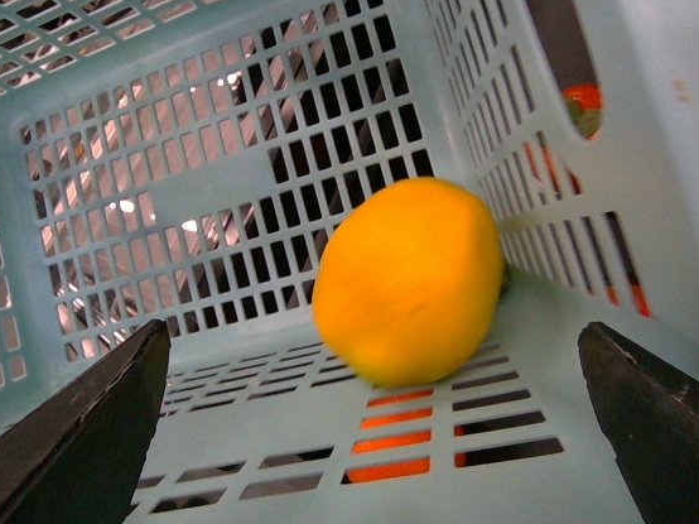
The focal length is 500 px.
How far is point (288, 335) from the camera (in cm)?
30.0
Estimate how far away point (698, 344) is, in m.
0.10
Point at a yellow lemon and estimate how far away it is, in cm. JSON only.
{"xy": [411, 278], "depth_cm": 17.9}
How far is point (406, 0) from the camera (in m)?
0.28
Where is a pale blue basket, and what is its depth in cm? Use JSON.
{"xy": [230, 145], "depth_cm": 32.3}
